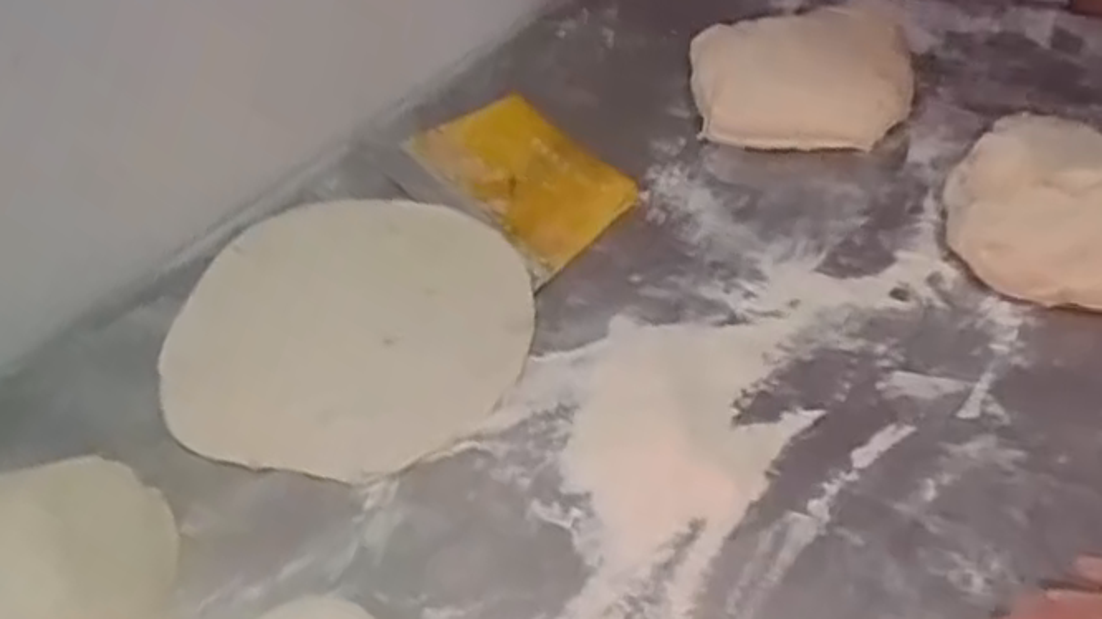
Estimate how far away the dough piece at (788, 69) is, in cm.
79.7
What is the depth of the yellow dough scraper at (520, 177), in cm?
76.4
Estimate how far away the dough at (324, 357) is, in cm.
66.3
